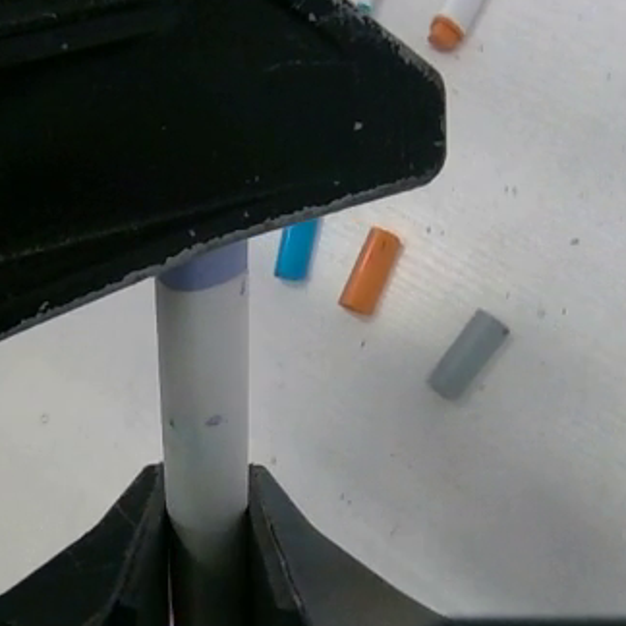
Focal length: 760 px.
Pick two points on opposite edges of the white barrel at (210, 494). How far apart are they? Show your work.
Actual size ~ 1.3 cm
Endpoints: (165, 494), (248, 494)
Size in pixels = 248 - 165 = 83 px
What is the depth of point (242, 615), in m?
0.124
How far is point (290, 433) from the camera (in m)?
0.283
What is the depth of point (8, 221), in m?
0.072
